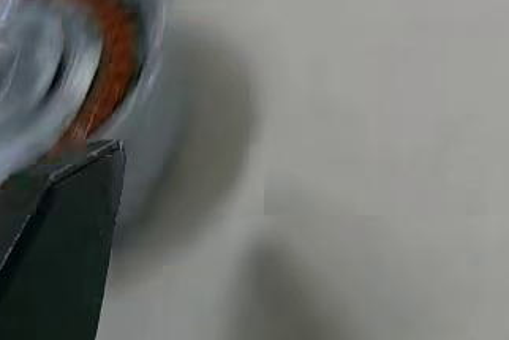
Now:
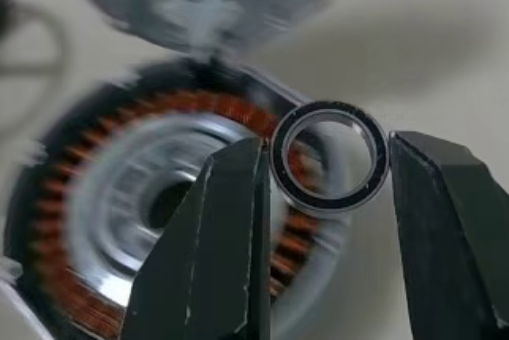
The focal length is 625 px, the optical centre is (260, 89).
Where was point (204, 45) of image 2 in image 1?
out of view
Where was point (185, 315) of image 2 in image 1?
on the gripper
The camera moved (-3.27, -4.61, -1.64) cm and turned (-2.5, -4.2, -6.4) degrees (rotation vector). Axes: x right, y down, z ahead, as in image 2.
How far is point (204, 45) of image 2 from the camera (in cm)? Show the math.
Match in image 1: out of view, so can't triangulate
Depth by eye ~ 17.9 cm
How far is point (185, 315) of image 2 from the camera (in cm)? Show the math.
Match in image 1: it moves with the camera, so can't triangulate
Depth by eye ~ 6.3 cm
